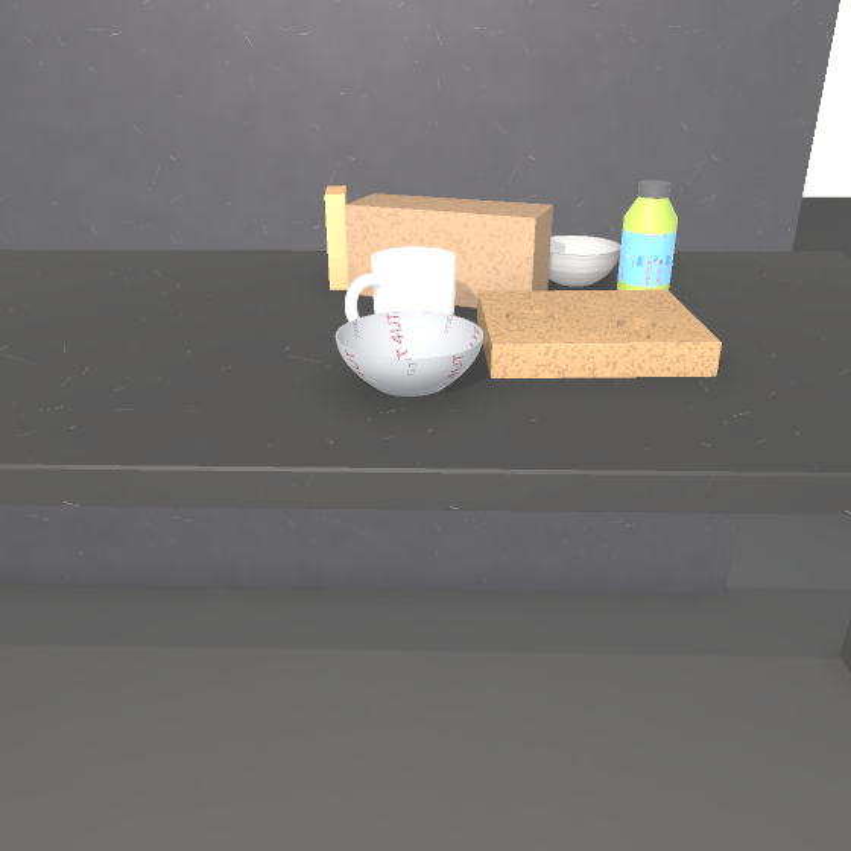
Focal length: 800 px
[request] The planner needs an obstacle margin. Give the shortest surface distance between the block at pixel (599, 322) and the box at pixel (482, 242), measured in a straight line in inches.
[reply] around 0.6in
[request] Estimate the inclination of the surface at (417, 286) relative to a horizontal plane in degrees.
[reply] around 89 degrees
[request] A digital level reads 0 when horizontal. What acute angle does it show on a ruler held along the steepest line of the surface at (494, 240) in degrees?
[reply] around 90 degrees
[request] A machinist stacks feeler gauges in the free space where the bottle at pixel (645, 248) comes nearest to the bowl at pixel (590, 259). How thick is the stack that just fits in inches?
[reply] around 0.2in
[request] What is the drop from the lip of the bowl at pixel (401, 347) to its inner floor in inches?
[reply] around 1.4in
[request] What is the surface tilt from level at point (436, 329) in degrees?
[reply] around 65 degrees
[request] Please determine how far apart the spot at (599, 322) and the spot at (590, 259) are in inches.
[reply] around 7.2in
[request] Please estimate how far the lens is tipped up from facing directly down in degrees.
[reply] around 64 degrees
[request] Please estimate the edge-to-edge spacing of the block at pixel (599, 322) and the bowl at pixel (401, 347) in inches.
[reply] around 0.4in
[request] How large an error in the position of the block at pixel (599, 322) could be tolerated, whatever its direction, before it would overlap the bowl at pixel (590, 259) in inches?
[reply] around 3.4in
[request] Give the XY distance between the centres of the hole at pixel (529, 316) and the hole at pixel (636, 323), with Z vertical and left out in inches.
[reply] around 3.4in
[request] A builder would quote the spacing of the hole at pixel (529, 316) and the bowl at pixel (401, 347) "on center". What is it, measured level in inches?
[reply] around 4.9in
